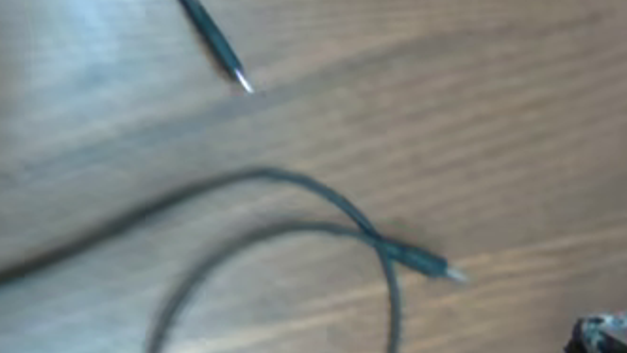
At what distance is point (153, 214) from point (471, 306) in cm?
18.0

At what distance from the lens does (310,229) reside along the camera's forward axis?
285mm

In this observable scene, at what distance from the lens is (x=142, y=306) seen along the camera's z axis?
0.255 meters

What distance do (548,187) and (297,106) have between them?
161 mm

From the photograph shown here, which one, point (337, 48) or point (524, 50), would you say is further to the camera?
point (524, 50)

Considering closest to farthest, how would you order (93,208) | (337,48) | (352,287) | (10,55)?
(10,55), (93,208), (337,48), (352,287)

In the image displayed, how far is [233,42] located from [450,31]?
0.112 metres

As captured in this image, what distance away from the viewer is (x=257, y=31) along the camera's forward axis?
10.06 inches

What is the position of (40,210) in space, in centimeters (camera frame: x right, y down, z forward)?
(-10.5, 1.3, 22.9)

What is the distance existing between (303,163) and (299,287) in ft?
0.192

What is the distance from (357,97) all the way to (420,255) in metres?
0.087

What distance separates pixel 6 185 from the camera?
0.222 m

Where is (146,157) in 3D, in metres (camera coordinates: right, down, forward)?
(-0.068, -0.008, 0.244)

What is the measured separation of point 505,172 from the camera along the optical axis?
1.088 ft

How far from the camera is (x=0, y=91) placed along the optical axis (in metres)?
0.215

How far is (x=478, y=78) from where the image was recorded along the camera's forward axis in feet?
1.026

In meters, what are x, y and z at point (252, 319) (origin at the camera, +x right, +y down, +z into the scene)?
(-0.028, 0.064, 0.280)

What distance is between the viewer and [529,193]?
0.342m

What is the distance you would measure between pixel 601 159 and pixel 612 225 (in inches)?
1.69

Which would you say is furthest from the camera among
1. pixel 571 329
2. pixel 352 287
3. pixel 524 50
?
pixel 571 329

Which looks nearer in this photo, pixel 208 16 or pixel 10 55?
pixel 10 55

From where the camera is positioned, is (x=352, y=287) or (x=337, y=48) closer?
(x=337, y=48)

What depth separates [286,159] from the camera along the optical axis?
273 mm
